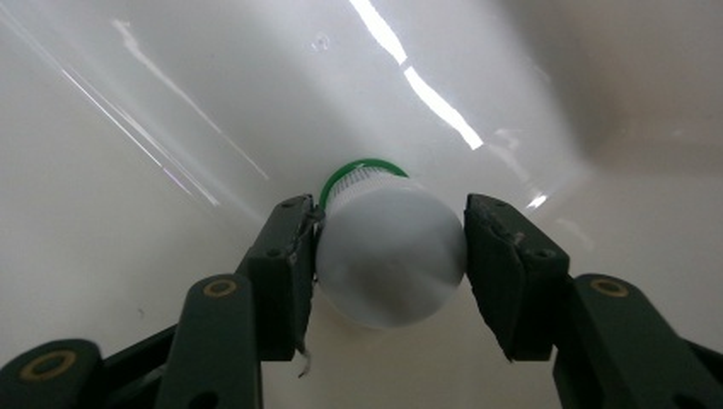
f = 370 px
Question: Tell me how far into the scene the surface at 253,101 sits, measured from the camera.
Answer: around 5.3 in

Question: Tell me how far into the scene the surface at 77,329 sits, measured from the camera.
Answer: around 6.1 in

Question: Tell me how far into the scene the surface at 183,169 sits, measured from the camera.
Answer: around 5.5 in

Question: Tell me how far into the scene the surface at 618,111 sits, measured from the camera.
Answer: around 5.8 in

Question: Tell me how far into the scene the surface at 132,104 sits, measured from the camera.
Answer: around 5.2 in

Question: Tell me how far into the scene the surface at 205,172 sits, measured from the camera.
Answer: around 5.5 in

